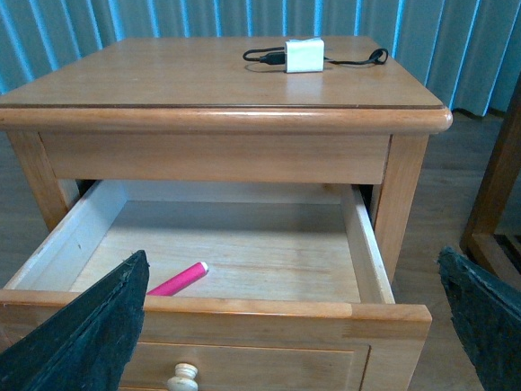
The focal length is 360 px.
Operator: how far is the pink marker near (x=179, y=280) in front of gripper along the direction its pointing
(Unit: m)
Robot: 0.223 m
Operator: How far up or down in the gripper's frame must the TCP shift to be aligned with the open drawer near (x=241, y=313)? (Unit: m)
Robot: down 0.135 m
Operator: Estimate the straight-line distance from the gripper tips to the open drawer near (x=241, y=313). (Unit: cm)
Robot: 16.5 cm
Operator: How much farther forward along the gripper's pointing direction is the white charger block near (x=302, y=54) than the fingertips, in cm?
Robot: 38.5 cm
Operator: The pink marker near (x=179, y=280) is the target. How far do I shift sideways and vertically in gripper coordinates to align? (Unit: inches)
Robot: left 4.0 in; down 9.4 in
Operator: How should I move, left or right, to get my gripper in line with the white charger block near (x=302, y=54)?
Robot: right
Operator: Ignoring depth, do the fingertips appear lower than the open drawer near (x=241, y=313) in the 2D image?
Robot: no
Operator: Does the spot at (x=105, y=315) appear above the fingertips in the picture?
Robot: no
